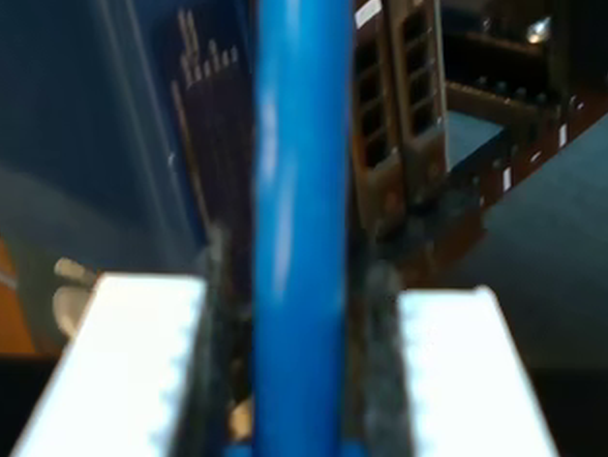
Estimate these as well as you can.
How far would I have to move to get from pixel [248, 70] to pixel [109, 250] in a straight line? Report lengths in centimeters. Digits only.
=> 10.9
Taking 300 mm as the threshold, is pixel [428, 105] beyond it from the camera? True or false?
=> True.
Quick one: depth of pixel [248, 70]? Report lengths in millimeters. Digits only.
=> 426
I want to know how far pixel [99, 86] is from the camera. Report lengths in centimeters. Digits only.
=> 42.7
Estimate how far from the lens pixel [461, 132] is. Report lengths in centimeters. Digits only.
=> 61.5
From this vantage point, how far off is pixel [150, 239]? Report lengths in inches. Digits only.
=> 18.0
